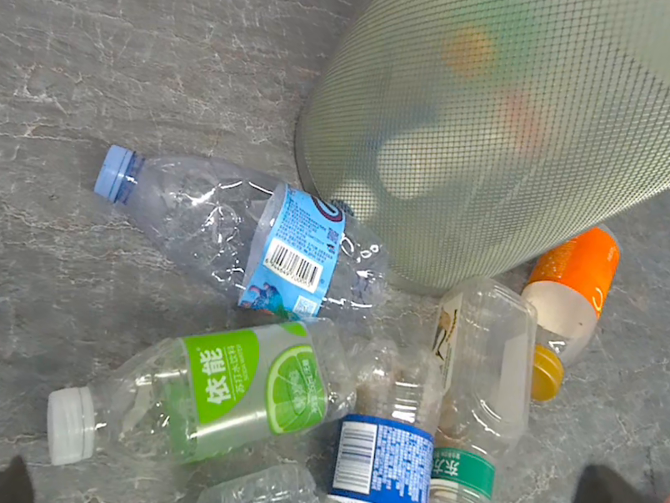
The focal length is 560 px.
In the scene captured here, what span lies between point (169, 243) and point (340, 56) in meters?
0.18

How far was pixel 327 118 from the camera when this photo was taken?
41.9 cm

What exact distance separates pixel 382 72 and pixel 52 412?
260mm

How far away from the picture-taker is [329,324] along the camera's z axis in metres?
0.35

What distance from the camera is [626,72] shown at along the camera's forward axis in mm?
257

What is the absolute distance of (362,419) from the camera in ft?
1.11

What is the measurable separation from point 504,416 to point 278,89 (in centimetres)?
29.6

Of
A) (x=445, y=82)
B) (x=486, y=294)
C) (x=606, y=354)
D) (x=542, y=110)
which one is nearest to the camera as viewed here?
(x=542, y=110)

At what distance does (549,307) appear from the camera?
1.528ft

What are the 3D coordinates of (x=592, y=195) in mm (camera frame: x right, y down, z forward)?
(145, -31, 332)

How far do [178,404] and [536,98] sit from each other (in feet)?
0.76

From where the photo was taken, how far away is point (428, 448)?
1.121 feet

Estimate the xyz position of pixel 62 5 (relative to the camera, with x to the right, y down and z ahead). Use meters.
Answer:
(-0.214, -0.180, 0.407)

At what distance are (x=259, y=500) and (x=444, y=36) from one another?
0.24 meters

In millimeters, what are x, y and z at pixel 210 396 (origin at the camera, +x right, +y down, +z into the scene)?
(-64, 67, 291)

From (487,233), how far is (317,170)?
135 mm

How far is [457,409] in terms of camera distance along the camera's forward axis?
37.7 centimetres

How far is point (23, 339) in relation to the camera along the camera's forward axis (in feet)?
1.01

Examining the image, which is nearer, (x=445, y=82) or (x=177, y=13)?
(x=445, y=82)

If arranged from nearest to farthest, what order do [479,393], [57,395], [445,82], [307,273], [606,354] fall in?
[57,395], [445,82], [307,273], [479,393], [606,354]

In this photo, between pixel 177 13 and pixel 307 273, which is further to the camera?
pixel 177 13

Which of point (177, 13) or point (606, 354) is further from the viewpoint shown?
point (606, 354)

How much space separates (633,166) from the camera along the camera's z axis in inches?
12.03
